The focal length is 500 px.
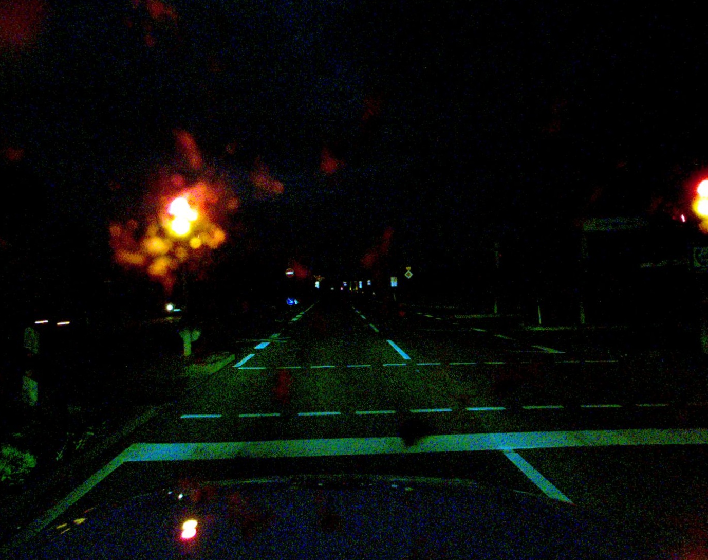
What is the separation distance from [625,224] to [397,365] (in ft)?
41.9

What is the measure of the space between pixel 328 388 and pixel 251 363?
11.1 feet

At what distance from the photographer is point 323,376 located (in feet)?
28.1

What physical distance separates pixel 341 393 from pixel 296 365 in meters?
2.71

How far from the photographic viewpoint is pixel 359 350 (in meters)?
12.2

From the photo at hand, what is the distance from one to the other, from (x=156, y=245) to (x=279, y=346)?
453cm

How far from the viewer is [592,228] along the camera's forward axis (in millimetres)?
18165

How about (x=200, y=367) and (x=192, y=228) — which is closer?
(x=200, y=367)

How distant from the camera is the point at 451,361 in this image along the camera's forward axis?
1030cm

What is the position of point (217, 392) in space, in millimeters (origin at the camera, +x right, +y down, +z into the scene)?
(-2059, 1666, 7370)

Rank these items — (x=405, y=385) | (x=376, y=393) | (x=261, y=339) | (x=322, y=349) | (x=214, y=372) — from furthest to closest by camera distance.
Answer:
(x=261, y=339)
(x=322, y=349)
(x=214, y=372)
(x=405, y=385)
(x=376, y=393)

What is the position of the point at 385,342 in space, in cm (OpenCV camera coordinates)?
(85, 172, 1390)

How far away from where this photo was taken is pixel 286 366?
382 inches

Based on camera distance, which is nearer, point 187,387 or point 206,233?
point 187,387

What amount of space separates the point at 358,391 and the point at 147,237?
104 feet

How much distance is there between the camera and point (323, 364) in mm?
9997

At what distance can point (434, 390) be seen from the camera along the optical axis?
24.1 ft

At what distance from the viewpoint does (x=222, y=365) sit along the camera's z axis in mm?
9742

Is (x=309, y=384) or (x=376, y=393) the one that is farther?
(x=309, y=384)

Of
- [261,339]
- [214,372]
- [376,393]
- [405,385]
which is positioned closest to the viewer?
[376,393]

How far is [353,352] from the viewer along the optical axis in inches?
466

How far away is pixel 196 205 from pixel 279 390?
5.21 meters

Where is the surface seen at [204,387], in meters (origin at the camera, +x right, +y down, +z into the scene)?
(-2.34, 1.67, 7.67)
